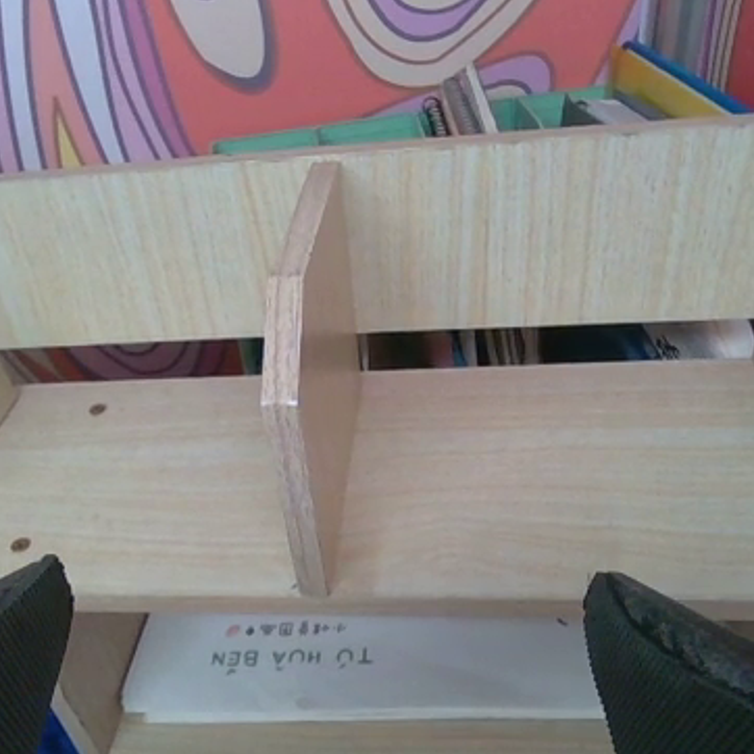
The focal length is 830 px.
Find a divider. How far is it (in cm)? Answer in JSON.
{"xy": [311, 348], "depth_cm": 27.1}
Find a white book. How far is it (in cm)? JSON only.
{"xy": [205, 667], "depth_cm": 42.7}
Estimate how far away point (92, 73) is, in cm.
61.3
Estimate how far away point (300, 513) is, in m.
0.28
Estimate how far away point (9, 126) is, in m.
0.63
